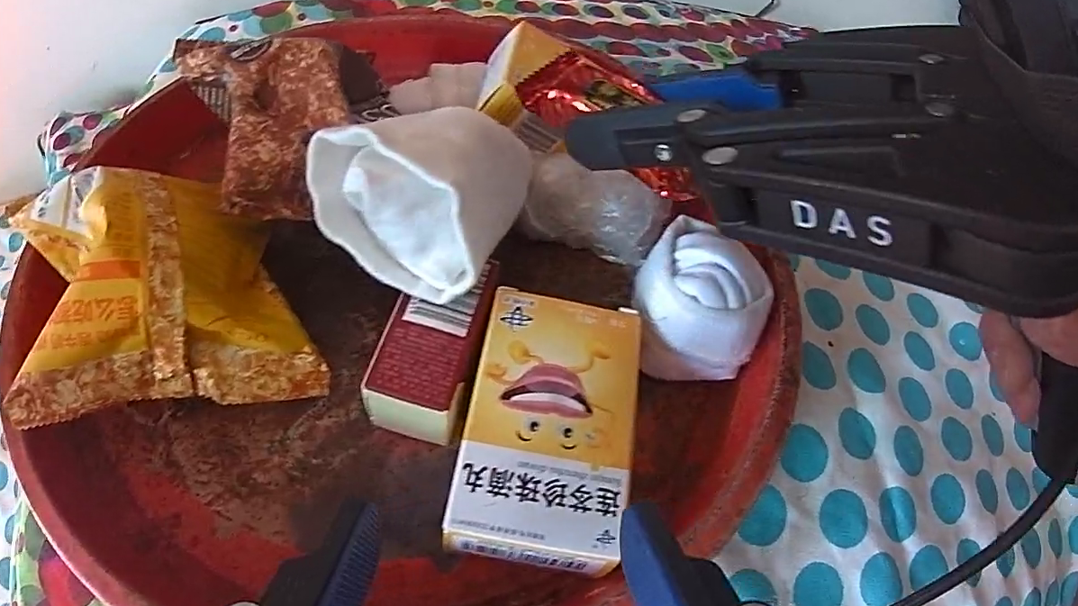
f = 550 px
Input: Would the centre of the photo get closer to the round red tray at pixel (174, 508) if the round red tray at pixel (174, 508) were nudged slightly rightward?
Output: yes
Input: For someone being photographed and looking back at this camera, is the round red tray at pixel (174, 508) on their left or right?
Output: right
